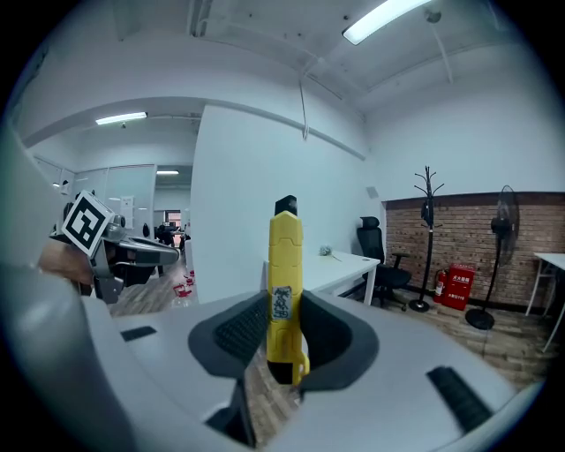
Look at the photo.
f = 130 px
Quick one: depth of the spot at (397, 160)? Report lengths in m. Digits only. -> 1.63
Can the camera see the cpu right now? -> no
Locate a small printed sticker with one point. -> (281, 304)
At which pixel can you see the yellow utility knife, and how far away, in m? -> (285, 264), 0.11 meters
